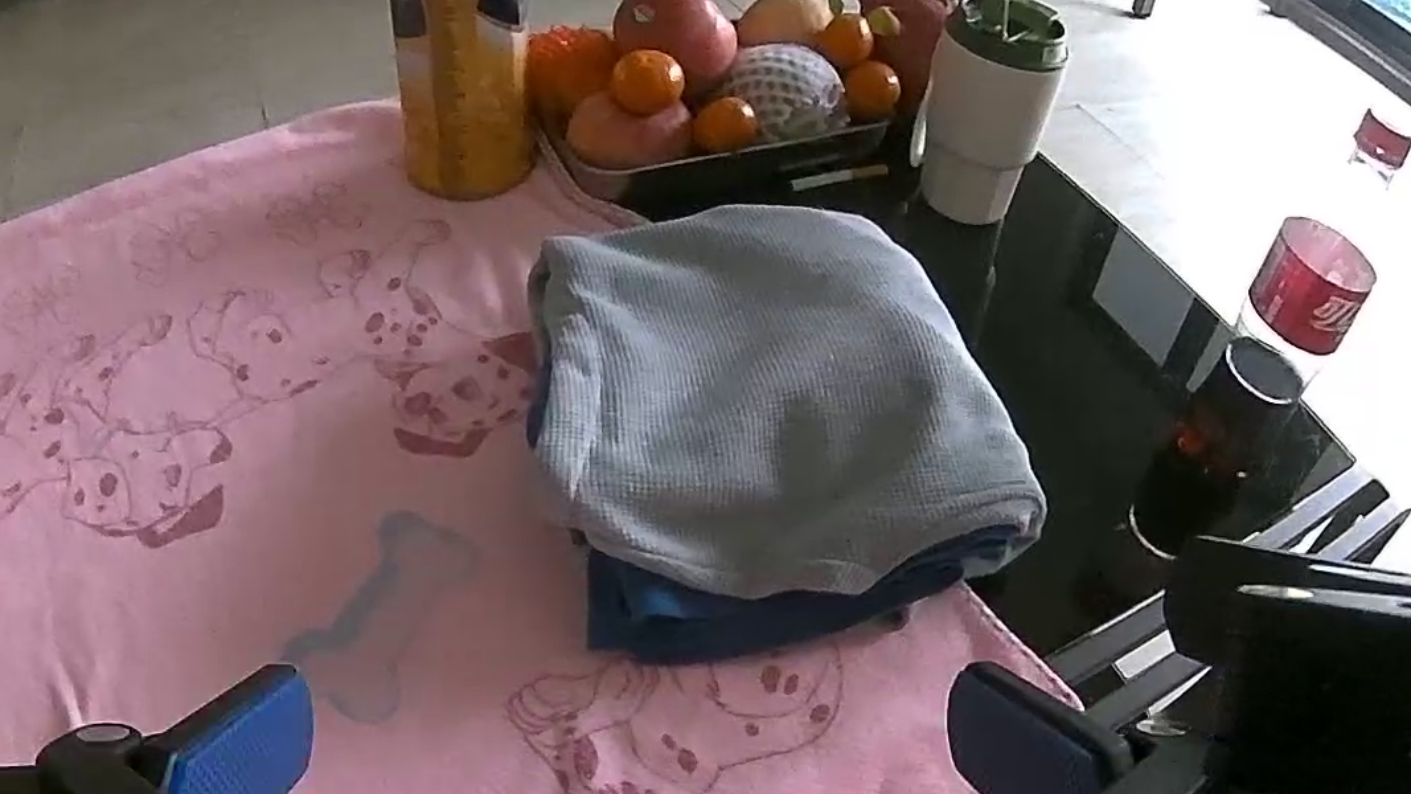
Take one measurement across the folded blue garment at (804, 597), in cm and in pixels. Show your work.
Actual size ~ 15.9 cm
Edges: (587, 610), (943, 590)
Size in the image = sqrt((943 - 587)**2 + (610 - 590)**2) = 357 px
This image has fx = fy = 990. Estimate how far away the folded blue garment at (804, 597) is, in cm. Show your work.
Distance from the camera = focal length * actual size / size in the image = 990 * 15.9 / 357 = 44.1 cm
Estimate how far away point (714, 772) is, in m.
0.395
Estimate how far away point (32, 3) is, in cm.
186.2
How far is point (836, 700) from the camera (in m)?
0.419
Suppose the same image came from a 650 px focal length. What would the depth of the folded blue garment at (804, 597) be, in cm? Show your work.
Distance from the camera = focal length * actual size / size in the image = 650 * 15.9 / 357 = 28.9 cm
